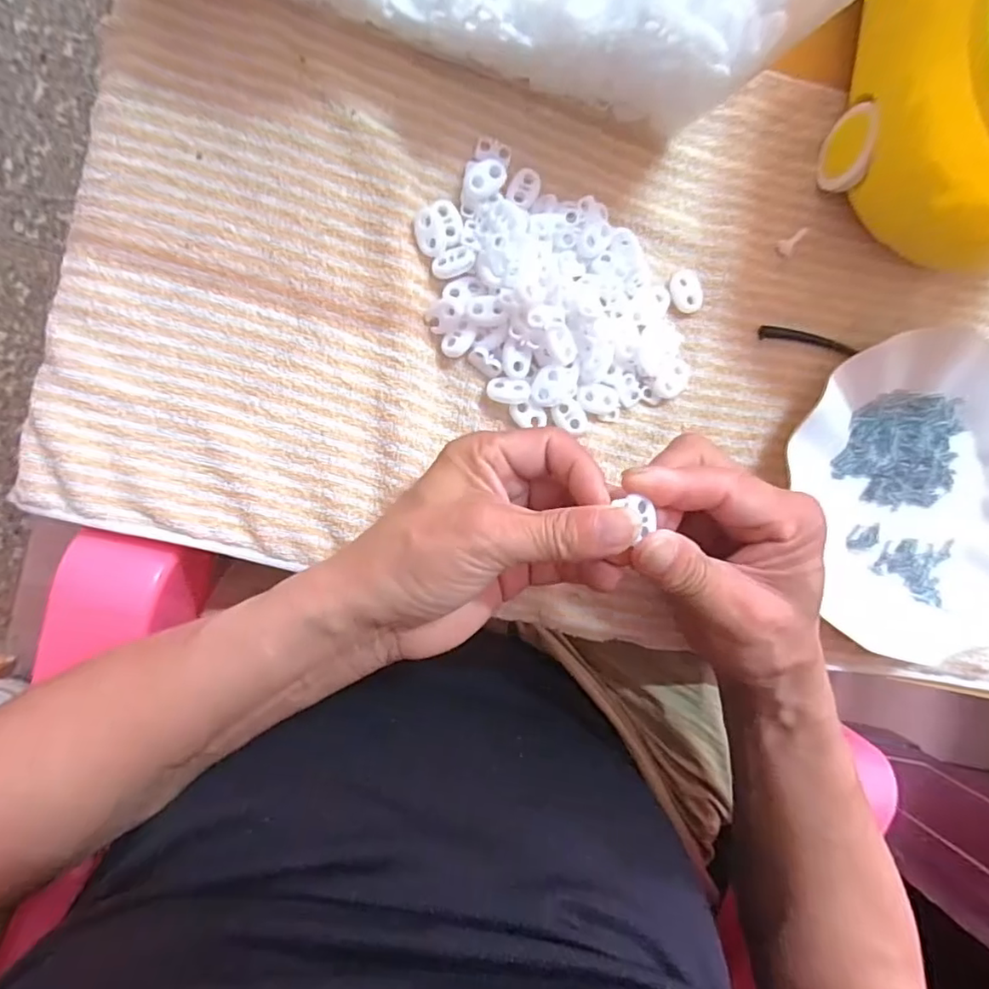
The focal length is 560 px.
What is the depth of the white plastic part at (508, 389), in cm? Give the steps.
Opposite edges: (485, 388), (530, 395)
True span: about 2.3 cm
Span in the image = sqrt((530 - 485)^2 + (395 - 388)^2) = 46 px
Depth = focal length * true span / span in the image = 560 * 2.3 / 46 = 28.0 cm
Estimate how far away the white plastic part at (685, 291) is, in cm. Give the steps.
Opposite edges: (685, 269), (685, 314)
True span: about 2.5 cm
Span in the image = 314 - 269 = 45 px
Depth = focal length * true span / span in the image = 560 * 2.5 / 45 = 31.1 cm
